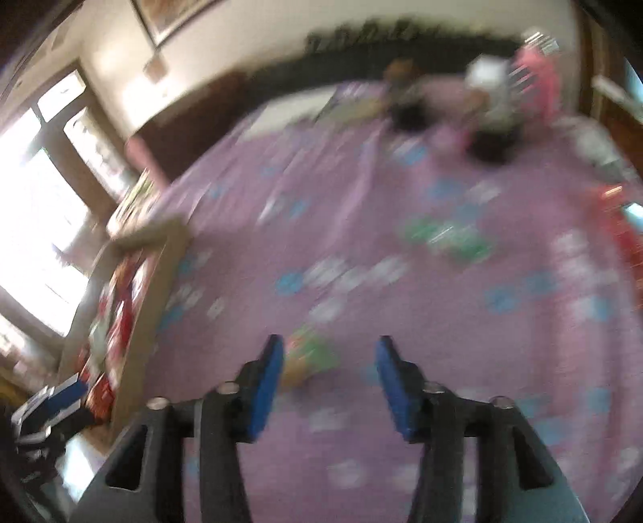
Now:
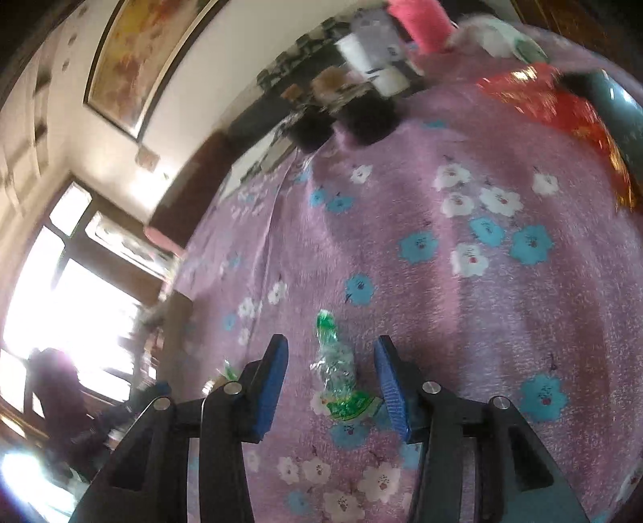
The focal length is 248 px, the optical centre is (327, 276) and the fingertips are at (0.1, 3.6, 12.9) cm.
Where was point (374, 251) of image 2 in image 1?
[497, 269]
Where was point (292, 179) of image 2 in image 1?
[386, 152]
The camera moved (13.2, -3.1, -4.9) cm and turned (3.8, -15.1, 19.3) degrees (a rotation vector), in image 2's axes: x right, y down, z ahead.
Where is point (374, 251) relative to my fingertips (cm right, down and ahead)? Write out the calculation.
In image 1: (497, 269)
Lens distortion: too large to triangulate
Depth ≈ 16.2 cm
Right of the camera = (x - centre x) · depth / focal length = (374 - 327) · 16.2 / 248 = 3.1 cm
Down from the camera = (y - centre y) · depth / focal length = (251 - 276) · 16.2 / 248 = -1.6 cm
Offset = (right, down, depth) - fingertips = (3.1, -1.6, 16.2) - (0.1, 3.6, 12.9) = (3.0, -5.2, 3.3) cm
Between the fingers? no
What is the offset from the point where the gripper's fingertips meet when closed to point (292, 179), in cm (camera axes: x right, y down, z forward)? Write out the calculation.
In image 1: (386, 152)
Lens distortion: large, but it mostly cancels out here
Corrected for the turn = (386, 152) rotated by (-3.8, 15.1, -19.3) degrees = (411, 139)
Shift in x = 411 - 292 = 119 px
Pixels from centre = 411 - 327 = 84 px
Depth = (focal length · move right - pixels from centre · move ahead) / shift = (248 · 13.2 - 84 · (-4.9)) / 119 = (3273.6 - (-411.6)) / 119 = 3685.2 / 119 = 31.0 cm
Right of the camera ≈ -4.7 cm
Down from the camera ≈ -12.9 cm
Offset = (right, down, depth) - fingertips = (-4.7, -12.9, 31.0) - (0.1, 3.6, 12.9) = (-4.8, -16.5, 18.1) cm
Between the fingers? no
